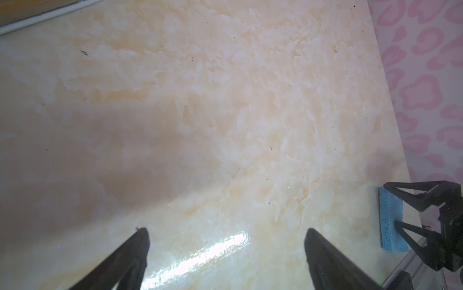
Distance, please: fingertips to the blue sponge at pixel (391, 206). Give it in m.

0.436 m.

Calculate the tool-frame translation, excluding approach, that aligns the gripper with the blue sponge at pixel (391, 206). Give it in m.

0.353 m right, 0.175 m down.

